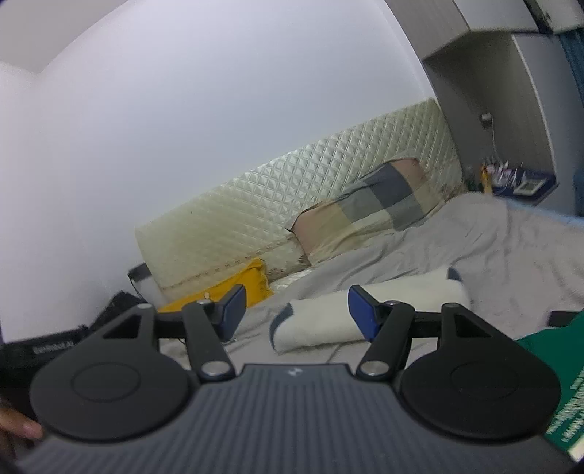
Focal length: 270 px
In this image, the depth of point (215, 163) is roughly 135 cm.
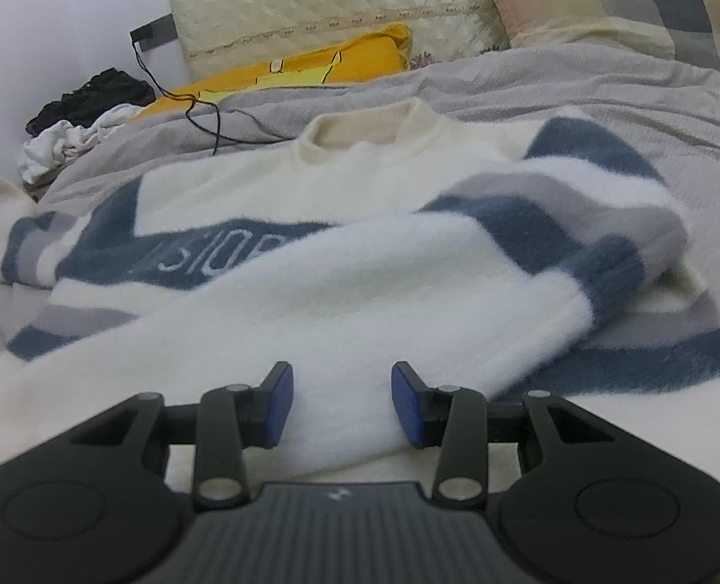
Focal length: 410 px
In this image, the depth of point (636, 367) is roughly 15 cm.
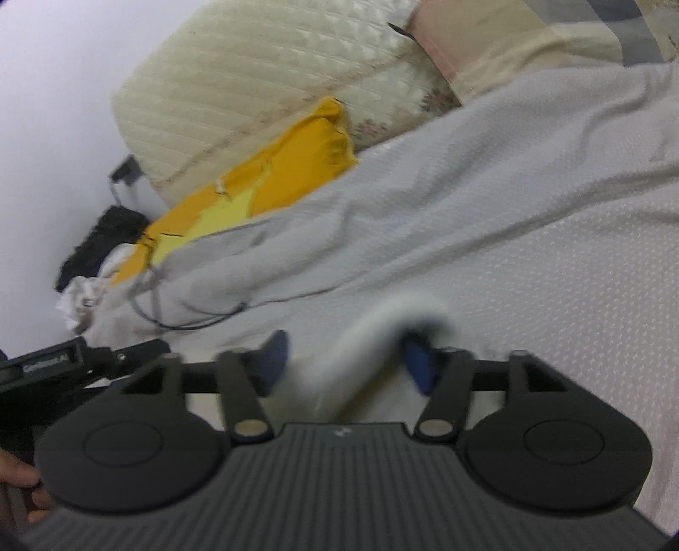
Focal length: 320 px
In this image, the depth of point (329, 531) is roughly 3 cm.
